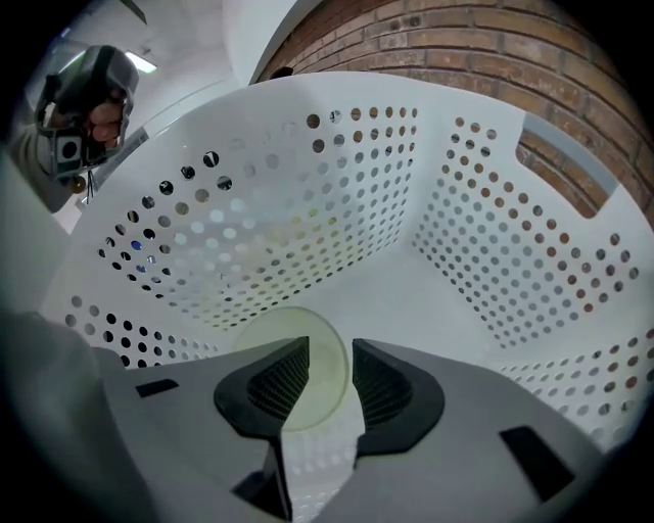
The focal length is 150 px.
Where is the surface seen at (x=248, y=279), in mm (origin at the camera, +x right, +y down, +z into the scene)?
(-74, 15, 135)

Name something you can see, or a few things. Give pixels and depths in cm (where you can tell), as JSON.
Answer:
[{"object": "pale green cup", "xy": [296, 325]}, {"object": "white perforated basket", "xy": [307, 194], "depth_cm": 10.8}]

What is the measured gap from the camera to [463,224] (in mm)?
128

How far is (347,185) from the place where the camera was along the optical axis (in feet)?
0.385

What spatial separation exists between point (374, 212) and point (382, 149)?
6.2 cm

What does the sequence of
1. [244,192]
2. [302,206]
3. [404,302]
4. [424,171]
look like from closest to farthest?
[244,192] → [302,206] → [424,171] → [404,302]

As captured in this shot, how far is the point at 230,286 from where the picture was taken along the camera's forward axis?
0.129 m

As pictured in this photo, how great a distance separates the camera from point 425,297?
0.173 metres

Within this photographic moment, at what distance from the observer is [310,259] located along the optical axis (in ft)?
0.513

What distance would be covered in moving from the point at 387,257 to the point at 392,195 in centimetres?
9.0

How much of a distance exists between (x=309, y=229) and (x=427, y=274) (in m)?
0.168

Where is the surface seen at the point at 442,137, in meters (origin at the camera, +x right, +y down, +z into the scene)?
(0.109, -0.120, 0.102)

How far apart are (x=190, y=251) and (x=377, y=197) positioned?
0.544 ft

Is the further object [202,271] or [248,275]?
[248,275]

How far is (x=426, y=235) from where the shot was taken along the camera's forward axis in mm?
181

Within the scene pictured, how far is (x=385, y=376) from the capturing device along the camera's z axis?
2.73 inches

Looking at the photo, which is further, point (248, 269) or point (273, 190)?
point (248, 269)

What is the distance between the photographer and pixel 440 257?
0.173 meters
